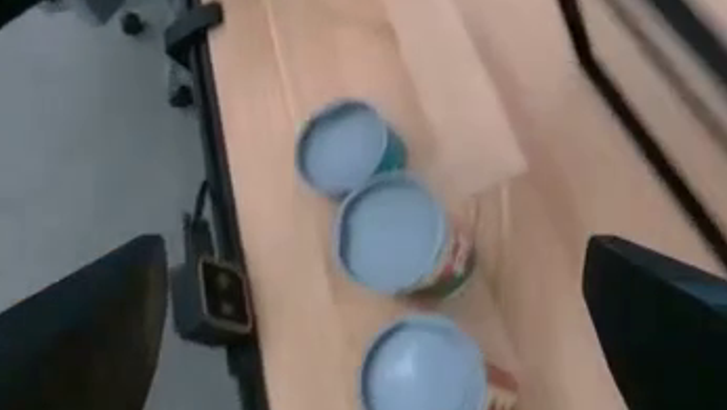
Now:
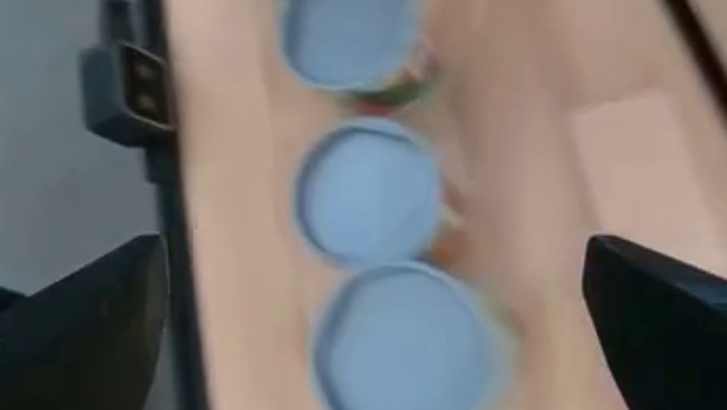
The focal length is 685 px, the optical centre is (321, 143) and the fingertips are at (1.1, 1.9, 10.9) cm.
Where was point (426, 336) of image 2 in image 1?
out of view
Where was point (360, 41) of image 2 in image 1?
[403, 246]
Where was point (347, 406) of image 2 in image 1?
out of view
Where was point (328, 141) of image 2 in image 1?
[383, 338]
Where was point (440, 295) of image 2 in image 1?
out of view
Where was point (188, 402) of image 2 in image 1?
out of view
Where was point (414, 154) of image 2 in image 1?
[459, 342]
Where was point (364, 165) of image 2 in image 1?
[416, 356]
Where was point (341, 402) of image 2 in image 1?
out of view
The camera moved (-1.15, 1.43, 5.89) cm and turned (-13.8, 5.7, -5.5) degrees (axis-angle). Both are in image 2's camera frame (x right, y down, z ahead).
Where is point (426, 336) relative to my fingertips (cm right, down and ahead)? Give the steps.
In image 1: out of view, so can't triangulate
Depth ~ 23.1 cm
Right of the camera = (x - centre x) * depth / focal length = (426 - 321) * 23.1 / 685 = 3.5 cm
Down from the camera = (y - centre y) * depth / focal length = (336 - 143) * 23.1 / 685 = 6.5 cm
From the fingertips = (right, down, depth) - fingertips = (3.5, 6.5, 23.1) - (1.1, 1.9, 10.9) = (2.4, 4.6, 12.2) cm
Would the fingertips close on that exact spot? no
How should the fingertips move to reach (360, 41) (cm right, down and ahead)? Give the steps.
In image 1: (403, 246)
Lens distortion: small
With the camera's turn undone = (403, 246) rotated by (13.8, -5.7, 5.5) degrees = (332, 84)
Disparity in y = 84 - 41 = 43 px
Pixels from centre = 84 - 143 = -59 px
Depth = (focal length * move down - pixels from centre * move ahead) / disparity = (685 * 1.43 - (-59) * 5.89) / 43 = (979.55 - (-347.51)) / 43 = 1327.06 / 43 = 30.9 cm
Right of the camera = (x - centre x) * depth / focal length = (360 - 321) * 30.9 / 685 = 1.8 cm
Down from the camera = (y - centre y) * depth / focal length = (41 - 143) * 30.9 / 685 = -4.6 cm
From the fingertips = (right, down, depth) - fingertips = (1.8, -4.6, 30.9) - (1.1, 1.9, 10.9) = (0.7, -6.5, 20.0) cm
Would the fingertips close on that exact spot? no
